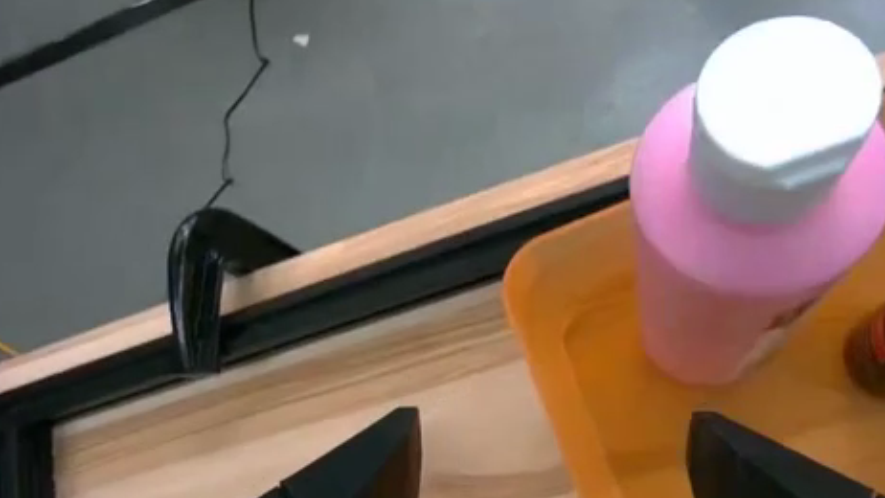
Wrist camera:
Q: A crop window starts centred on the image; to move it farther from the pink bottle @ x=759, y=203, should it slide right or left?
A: left
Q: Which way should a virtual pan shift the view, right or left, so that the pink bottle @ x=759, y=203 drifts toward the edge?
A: left
